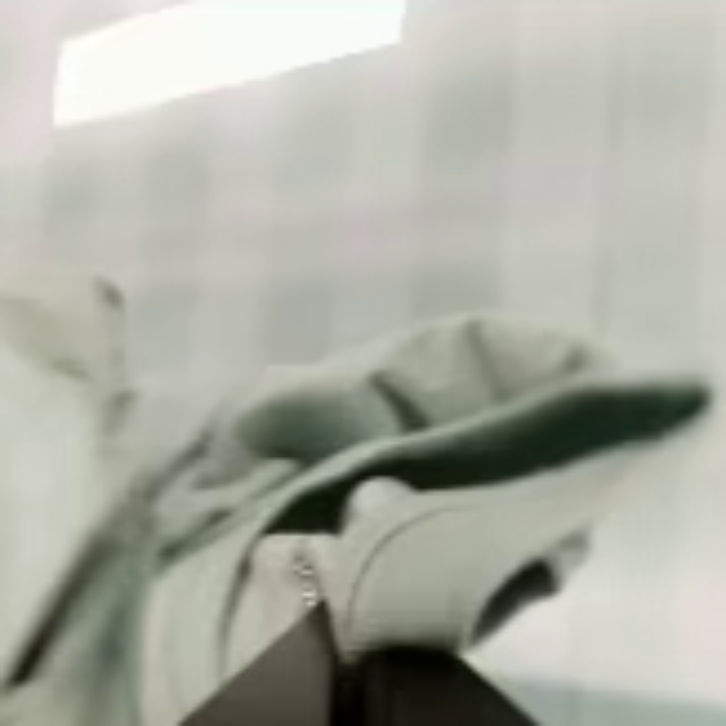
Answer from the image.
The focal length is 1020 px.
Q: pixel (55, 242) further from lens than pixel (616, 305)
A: yes
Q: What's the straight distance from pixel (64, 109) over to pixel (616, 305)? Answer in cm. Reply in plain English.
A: The estimated distance from pixel (616, 305) to pixel (64, 109) is 33.9 cm.
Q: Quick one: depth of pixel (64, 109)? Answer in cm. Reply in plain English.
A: The picture puts pixel (64, 109) at a depth of 57.4 cm.
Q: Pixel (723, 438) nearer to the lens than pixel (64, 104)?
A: yes
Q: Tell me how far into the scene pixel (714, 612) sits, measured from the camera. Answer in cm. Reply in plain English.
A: The estimated depth of pixel (714, 612) from the camera is 35.8 cm.
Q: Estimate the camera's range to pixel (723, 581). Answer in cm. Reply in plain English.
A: Pixel (723, 581) sits 35.9 cm from the camera.
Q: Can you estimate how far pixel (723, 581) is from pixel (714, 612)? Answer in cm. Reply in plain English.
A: The distance of pixel (714, 612) from pixel (723, 581) is about 1.1 cm.
